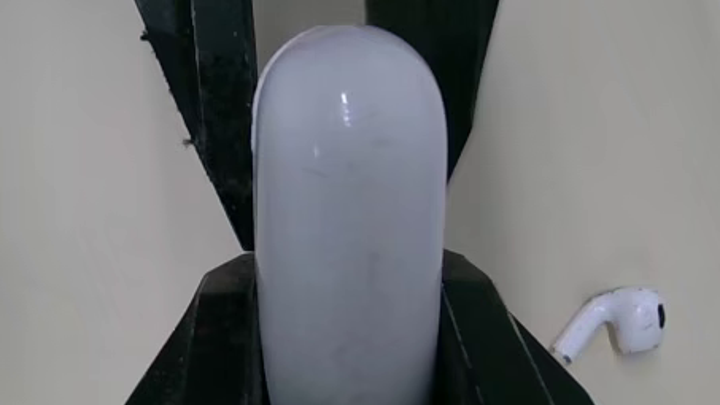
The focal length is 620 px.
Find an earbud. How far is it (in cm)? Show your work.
Location: (631, 310)
Endpoints: (565, 330), (665, 314)
Size in the image = sqrt((665 - 565)^2 + (330 - 314)^2) = 101 px
Real size: about 2.8 cm
Distance from the camera = focal length * real size / size in the image = 620 * 2.8 / 101 = 17.2 cm
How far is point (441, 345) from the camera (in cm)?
7.1
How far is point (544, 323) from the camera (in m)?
0.17
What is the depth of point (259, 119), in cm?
7.0
